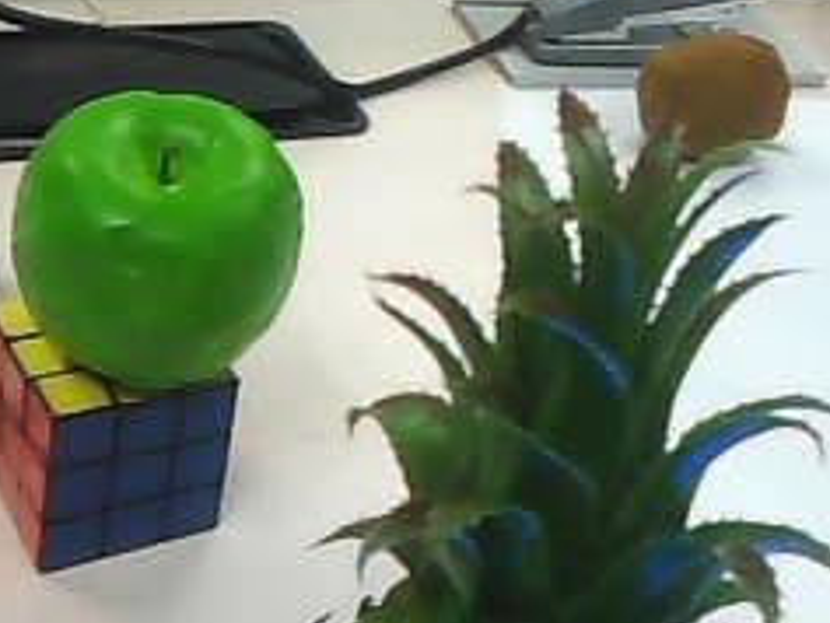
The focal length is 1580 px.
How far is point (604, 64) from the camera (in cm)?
80.5
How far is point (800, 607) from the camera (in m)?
0.50
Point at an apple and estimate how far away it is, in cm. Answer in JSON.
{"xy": [155, 215], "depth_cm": 40.6}
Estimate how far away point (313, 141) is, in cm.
69.8
